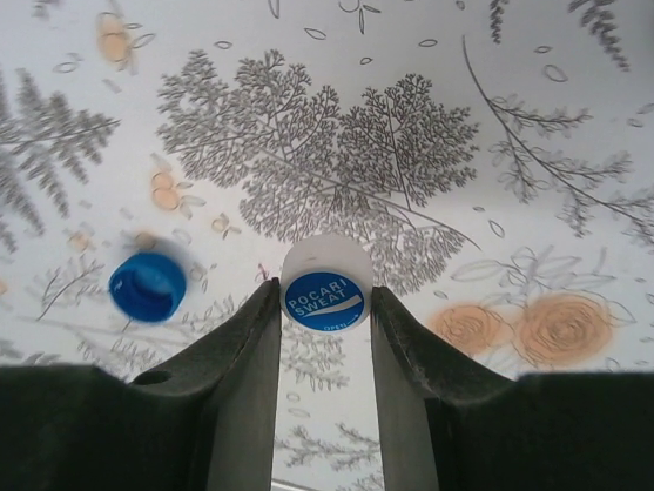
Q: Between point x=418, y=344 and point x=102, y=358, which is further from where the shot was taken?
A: It would be point x=102, y=358.
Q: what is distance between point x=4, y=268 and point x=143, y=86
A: It comes to 0.123 m.
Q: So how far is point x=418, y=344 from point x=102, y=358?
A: Looks like 0.206 m.
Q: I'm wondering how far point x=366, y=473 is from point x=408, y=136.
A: I'd say 0.191 m.
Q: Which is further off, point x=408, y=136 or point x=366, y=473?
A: Farther: point x=366, y=473
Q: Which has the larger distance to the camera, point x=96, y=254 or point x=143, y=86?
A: The farther one is point x=96, y=254.
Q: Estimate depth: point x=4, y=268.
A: Roughly 0.223 m.
